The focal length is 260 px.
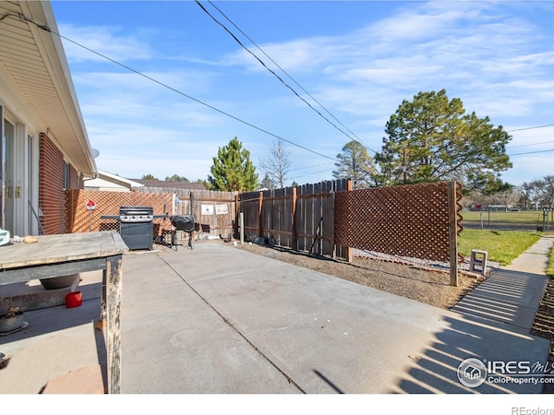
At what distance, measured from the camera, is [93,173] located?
12.1m

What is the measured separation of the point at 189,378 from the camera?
200 cm

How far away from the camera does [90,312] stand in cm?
336

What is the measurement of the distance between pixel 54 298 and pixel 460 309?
5373 mm

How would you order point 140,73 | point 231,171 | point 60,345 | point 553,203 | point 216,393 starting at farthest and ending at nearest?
point 553,203
point 231,171
point 140,73
point 60,345
point 216,393

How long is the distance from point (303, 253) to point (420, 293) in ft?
12.5

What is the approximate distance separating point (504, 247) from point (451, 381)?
8843 mm

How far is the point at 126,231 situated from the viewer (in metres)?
7.64

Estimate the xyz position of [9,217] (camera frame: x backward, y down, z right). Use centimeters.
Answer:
(-384, 14, -391)

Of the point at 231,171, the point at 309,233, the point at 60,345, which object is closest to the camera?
the point at 60,345

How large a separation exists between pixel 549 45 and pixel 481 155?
1151 cm

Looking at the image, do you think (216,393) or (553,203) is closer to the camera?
(216,393)

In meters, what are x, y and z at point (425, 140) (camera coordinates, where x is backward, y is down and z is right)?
(-17.62, -4.44, 9.82)

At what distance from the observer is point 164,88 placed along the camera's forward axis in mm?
6855

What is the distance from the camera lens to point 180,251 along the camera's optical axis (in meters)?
8.04

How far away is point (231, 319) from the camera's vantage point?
3100 mm

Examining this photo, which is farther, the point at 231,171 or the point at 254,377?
the point at 231,171

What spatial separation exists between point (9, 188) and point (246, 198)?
7.61 m

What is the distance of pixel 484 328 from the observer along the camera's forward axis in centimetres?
293

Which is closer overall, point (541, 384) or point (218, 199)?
point (541, 384)

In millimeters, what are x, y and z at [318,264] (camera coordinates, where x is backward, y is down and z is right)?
(-6155, 1319, 953)

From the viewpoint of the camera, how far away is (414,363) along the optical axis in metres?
2.21

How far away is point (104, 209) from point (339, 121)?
9999 mm
